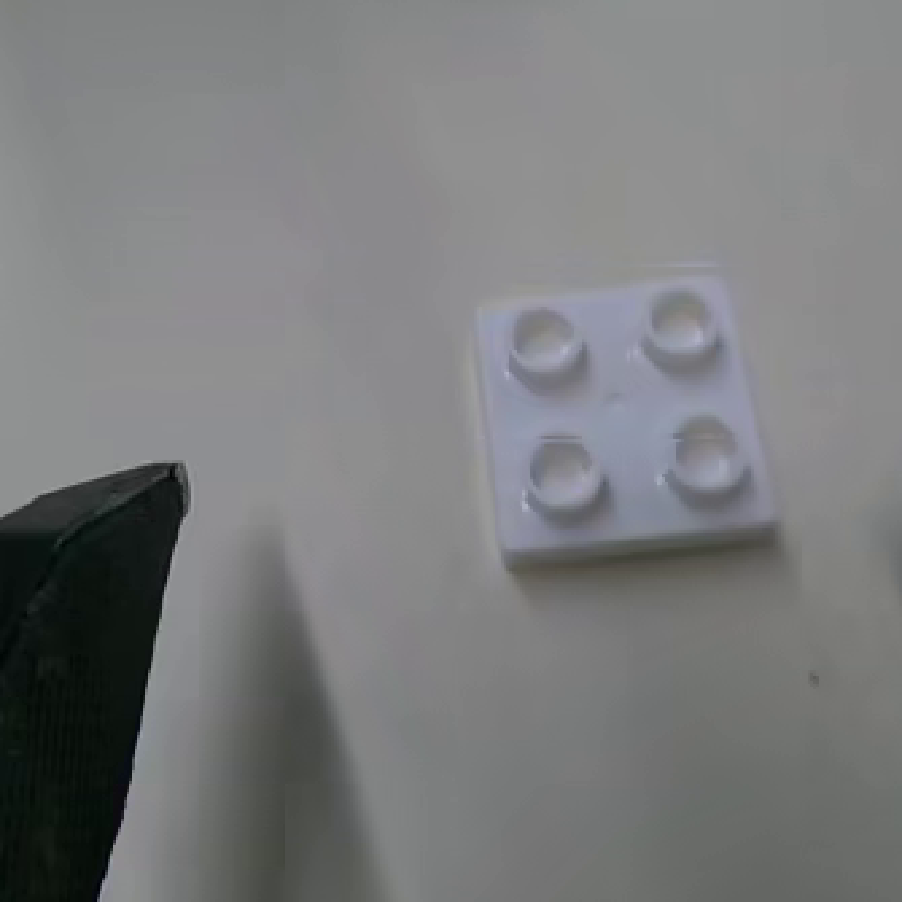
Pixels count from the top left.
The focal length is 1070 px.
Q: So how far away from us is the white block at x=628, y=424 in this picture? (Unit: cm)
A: 12.4 cm.
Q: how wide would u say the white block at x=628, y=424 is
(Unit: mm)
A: 31 mm.
